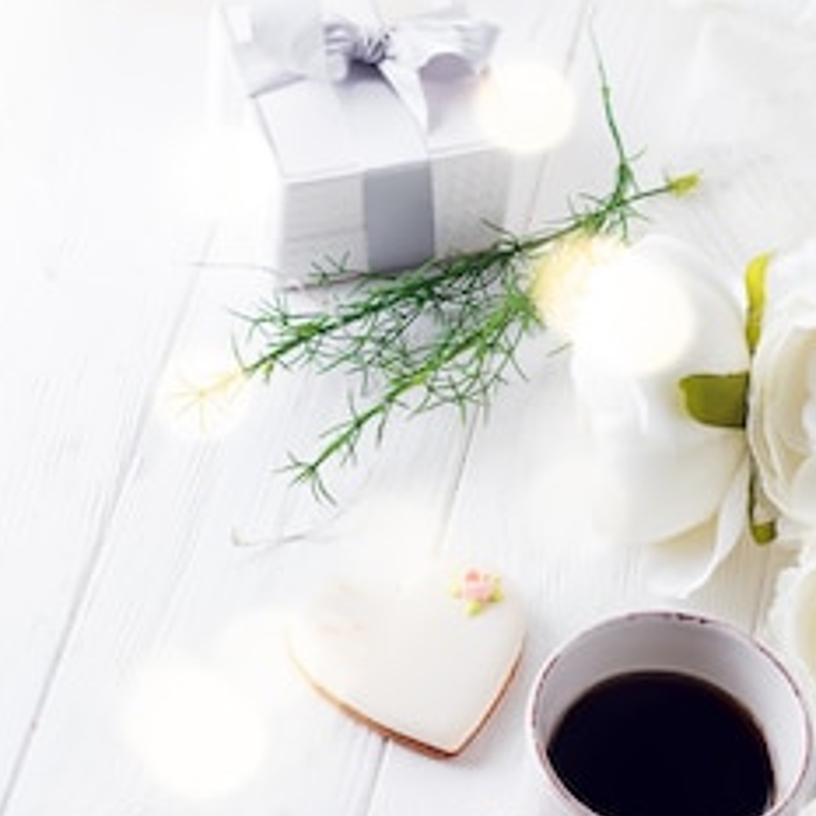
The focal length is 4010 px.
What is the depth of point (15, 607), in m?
1.28
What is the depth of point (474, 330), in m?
1.38
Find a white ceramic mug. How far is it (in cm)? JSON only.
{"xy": [642, 789], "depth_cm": 118.4}
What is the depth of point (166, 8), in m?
1.49
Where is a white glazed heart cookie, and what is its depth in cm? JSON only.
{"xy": [415, 649], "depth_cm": 128.4}
